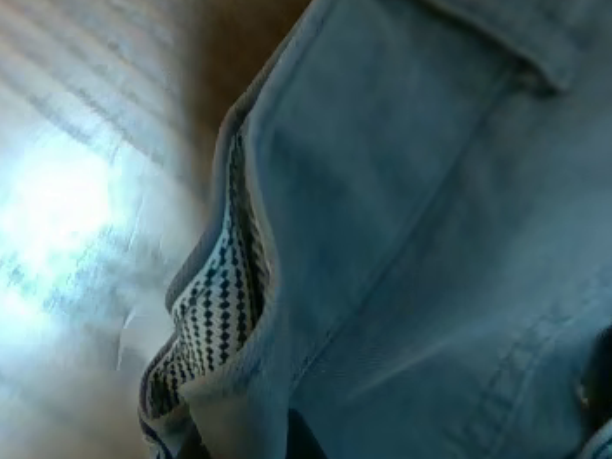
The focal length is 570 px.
> Please tell me the depth of the point at (284,68) as seen from the camera.
Approximately 0.135 m.
> How far away does the point at (576,240) sit from the point where this was shot?
0.164 m.
> Is the point at (134,157) nearer than 0.068 m to the camera or not?
Nope
> Say which is nearer to the lens: the point at (66,407) or the point at (395,7).
The point at (395,7), by the look of it.
